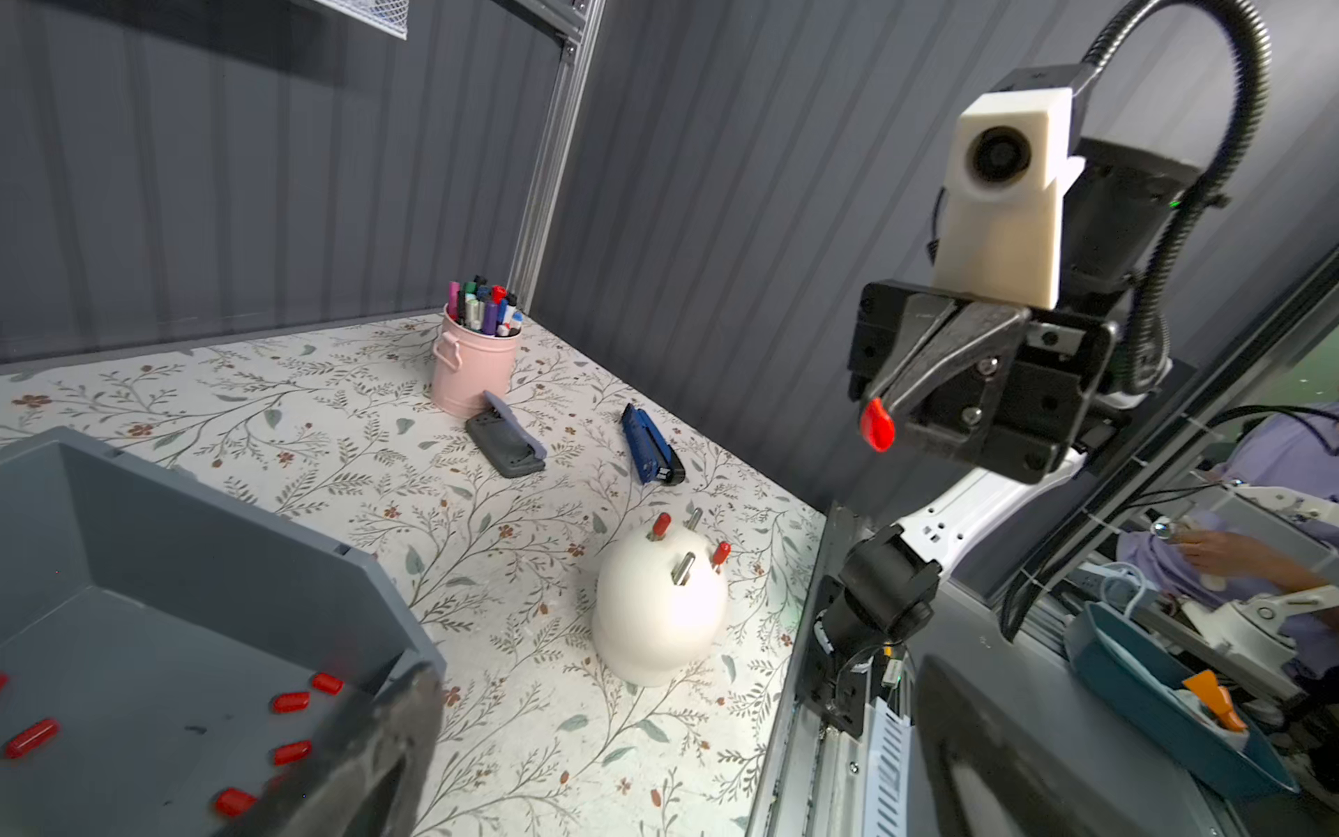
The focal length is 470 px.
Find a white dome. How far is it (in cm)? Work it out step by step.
Position in the image: (660, 616)
Edges: (596, 592), (727, 608)
Span in pixels = sqrt((727 - 596)^2 + (608 - 592)^2) = 132 px
Physical span: about 11.3 cm
Depth = focal length * physical span / span in pixels = 470 * 11.3 / 132 = 40.2 cm
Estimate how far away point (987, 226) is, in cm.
19.4
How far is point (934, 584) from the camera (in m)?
0.457
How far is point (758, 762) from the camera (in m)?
0.405
